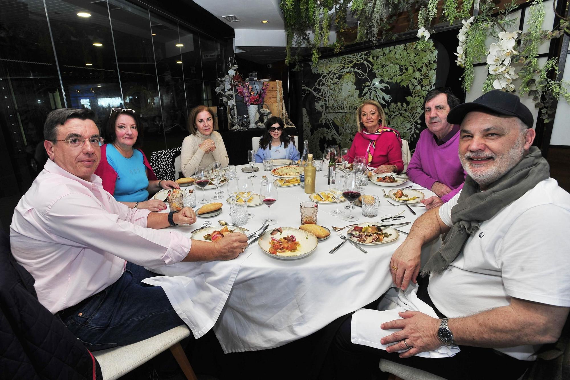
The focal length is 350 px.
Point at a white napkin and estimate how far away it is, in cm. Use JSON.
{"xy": [388, 314], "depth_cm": 106.8}
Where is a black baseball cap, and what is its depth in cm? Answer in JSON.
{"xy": [493, 106], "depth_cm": 95.7}
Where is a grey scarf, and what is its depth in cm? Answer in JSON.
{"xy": [486, 205], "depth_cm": 96.1}
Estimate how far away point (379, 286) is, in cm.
110.5
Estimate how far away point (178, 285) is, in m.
1.17
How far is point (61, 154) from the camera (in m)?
1.15
